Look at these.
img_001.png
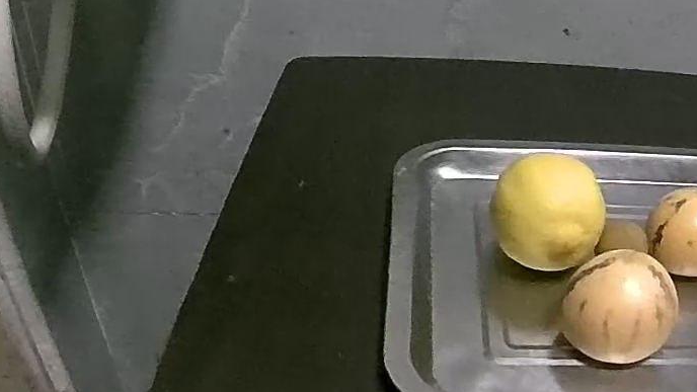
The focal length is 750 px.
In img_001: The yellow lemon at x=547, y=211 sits 32 centimeters from the camera.
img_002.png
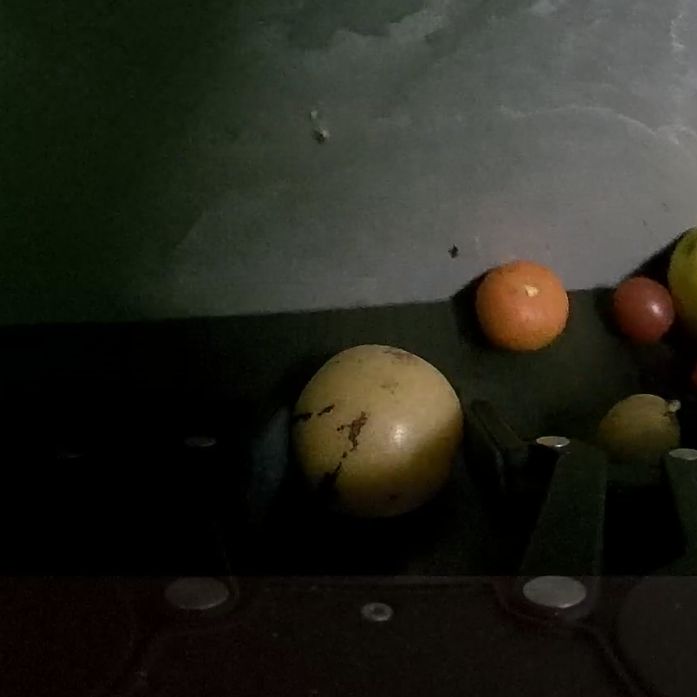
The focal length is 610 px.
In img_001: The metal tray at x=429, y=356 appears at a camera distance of 31 centimeters.
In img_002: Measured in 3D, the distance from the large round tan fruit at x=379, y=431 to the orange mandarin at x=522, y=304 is 8 centimeters.
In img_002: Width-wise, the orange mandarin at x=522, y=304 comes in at 3 centimeters.
